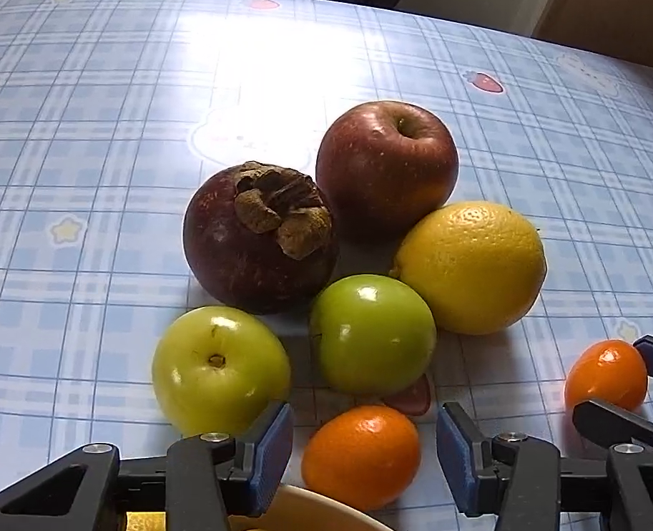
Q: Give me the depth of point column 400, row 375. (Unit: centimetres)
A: Looks like 18 centimetres.
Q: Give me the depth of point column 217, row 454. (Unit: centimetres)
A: Looks like 10 centimetres.
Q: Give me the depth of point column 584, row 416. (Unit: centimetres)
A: Looks like 19 centimetres.
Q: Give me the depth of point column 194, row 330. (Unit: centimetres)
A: Looks like 16 centimetres.
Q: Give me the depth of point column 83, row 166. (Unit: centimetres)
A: Looks like 25 centimetres.
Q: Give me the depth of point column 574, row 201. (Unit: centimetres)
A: Looks like 30 centimetres.
